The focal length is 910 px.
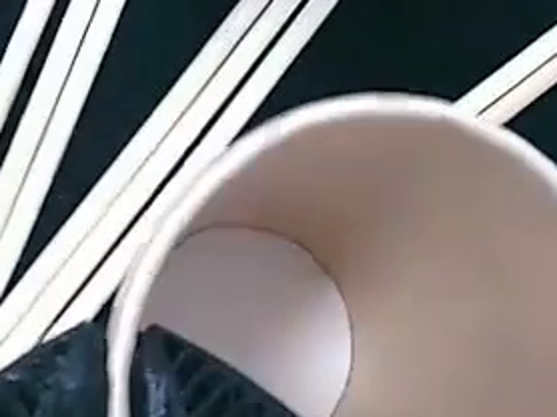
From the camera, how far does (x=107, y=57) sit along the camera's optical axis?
0.210 metres

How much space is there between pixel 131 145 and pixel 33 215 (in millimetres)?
28

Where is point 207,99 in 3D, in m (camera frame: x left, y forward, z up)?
(0.017, 0.215, 0.026)

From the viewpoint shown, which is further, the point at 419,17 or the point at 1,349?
the point at 419,17

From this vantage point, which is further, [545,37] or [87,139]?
[545,37]

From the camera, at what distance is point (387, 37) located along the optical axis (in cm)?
23.2

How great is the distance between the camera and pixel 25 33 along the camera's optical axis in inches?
7.97

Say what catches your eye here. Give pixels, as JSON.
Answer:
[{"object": "upright tan paper cup", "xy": [423, 343]}]

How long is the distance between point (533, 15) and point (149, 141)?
0.349 feet

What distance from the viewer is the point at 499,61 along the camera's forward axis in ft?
0.790

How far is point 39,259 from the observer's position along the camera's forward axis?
200 millimetres

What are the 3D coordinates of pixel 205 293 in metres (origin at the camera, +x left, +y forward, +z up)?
(0.016, 0.202, -0.019)

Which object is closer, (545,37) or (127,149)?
(127,149)

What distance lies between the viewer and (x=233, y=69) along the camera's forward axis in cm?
21.8

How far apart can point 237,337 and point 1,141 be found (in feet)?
0.227

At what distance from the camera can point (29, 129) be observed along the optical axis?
0.201 meters

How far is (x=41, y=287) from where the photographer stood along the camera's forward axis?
19.9cm
